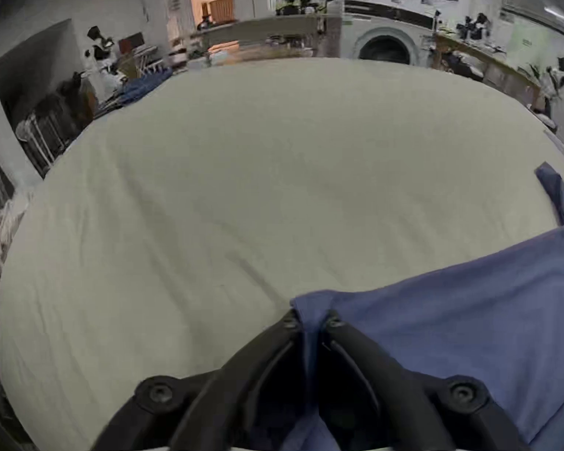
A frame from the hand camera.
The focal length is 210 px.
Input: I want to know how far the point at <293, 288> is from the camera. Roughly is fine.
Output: 14 cm
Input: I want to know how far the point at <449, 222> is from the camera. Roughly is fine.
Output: 16 cm
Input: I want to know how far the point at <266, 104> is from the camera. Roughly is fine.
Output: 32 cm
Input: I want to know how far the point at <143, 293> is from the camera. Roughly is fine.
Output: 15 cm
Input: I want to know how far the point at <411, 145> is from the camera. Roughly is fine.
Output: 23 cm
